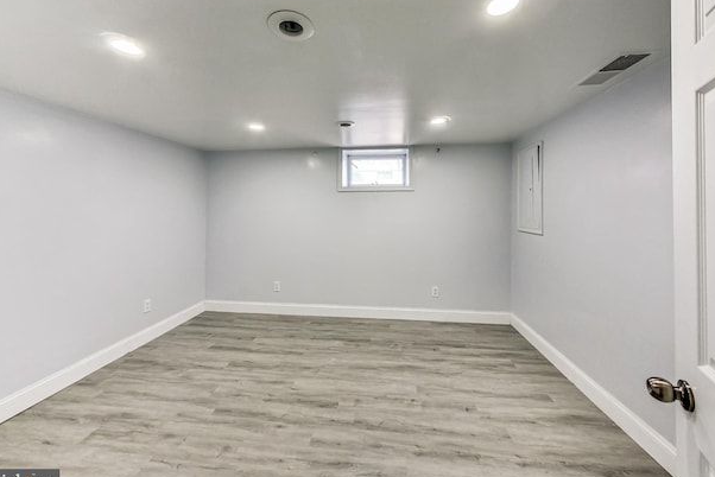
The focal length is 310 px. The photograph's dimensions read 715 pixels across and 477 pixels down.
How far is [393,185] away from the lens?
4.01 m

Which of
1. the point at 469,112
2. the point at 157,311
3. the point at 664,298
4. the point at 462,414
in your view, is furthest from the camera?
the point at 157,311

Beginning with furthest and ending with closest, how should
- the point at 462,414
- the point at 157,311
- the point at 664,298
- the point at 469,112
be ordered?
the point at 157,311 → the point at 469,112 → the point at 462,414 → the point at 664,298

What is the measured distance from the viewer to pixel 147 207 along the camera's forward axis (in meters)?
3.26

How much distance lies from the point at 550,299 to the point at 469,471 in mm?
1890

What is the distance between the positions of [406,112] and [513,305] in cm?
269

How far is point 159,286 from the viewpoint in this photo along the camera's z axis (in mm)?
3480

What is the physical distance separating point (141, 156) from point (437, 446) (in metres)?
3.65

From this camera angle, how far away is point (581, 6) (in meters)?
1.28

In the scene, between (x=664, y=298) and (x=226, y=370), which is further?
(x=226, y=370)

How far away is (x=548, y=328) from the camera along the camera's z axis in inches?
115

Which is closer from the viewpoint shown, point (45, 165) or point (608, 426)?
point (608, 426)

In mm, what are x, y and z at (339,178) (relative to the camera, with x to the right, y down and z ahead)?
(-242, -780, 4059)

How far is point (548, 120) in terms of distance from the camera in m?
2.84

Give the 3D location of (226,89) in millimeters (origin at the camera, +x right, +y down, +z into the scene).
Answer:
(-887, -1004, 2103)

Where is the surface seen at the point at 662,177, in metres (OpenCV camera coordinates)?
(1.64, -0.33, 1.68)

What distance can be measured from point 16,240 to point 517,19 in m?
3.24

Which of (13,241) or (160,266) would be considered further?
(160,266)

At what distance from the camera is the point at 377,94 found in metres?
2.17

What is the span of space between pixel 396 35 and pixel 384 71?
37 centimetres

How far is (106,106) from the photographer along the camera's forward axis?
94.3 inches

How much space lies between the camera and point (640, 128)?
72.3 inches

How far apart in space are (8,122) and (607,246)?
408 centimetres
